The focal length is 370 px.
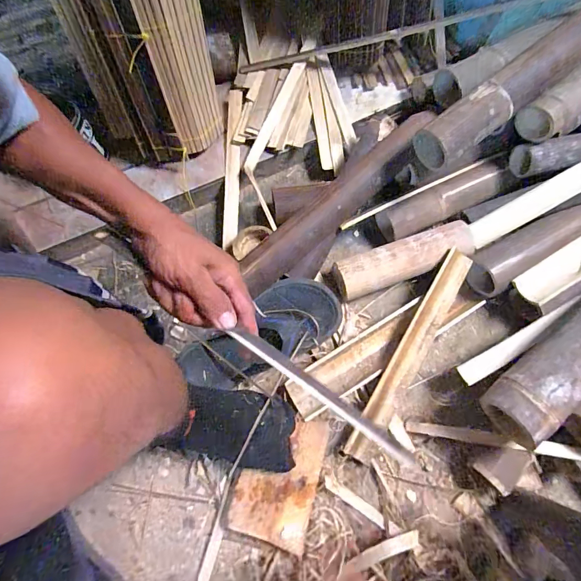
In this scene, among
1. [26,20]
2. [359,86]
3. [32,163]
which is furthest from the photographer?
[359,86]

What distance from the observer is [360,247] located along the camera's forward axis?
2.235 feet

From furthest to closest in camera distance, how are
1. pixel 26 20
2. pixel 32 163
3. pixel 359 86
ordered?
pixel 359 86
pixel 26 20
pixel 32 163

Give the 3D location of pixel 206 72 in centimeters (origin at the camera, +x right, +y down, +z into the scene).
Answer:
(-14.8, -39.1, 61.4)

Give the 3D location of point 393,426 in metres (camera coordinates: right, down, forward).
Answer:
(0.167, 0.212, 0.610)

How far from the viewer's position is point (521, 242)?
1.992 ft

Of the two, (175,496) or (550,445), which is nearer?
(550,445)

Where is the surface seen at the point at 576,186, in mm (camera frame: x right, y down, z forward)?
(476, -176, 573)

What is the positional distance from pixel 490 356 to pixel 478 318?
95mm

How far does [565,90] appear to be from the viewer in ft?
1.714

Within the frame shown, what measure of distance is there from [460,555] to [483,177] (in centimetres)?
59.2

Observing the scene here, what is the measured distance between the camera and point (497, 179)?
62.7 cm

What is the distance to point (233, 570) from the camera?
0.577 metres

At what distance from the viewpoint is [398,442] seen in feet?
1.997

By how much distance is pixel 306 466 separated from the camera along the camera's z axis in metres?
0.563

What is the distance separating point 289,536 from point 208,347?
11.43 inches

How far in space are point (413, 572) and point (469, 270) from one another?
1.481 ft

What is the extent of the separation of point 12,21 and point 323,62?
506mm

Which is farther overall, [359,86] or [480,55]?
[359,86]

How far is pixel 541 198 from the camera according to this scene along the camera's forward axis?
58.9 cm

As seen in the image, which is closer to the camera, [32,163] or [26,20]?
[32,163]

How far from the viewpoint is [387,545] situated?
53.9 cm

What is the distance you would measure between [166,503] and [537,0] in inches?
40.72
